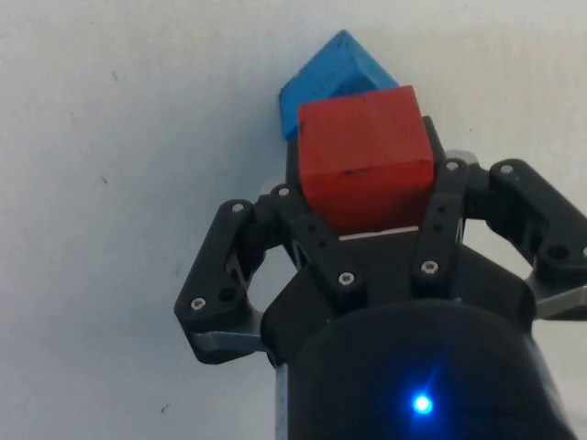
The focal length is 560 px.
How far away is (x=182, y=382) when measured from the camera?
0.478 m

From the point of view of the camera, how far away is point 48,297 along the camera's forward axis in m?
0.402

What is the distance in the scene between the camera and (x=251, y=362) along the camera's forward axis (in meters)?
0.467

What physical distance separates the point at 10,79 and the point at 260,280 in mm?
202

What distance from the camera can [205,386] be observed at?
1.584 ft

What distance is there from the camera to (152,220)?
36.4 cm

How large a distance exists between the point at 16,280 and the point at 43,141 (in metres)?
0.119

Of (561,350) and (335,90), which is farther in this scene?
(561,350)

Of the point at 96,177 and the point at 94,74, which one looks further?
the point at 96,177

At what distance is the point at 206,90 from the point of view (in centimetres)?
30.8

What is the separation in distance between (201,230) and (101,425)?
0.826 ft

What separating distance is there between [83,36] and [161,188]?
9.9 centimetres

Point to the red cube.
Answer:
(365,156)

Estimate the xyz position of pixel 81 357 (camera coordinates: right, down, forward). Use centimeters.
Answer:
(-17.0, 10.1, 44.7)

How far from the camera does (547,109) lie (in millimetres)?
331

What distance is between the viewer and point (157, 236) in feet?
1.221

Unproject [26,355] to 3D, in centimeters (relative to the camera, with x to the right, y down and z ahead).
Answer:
(-21.1, 9.8, 44.1)

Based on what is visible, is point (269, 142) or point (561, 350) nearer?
point (269, 142)
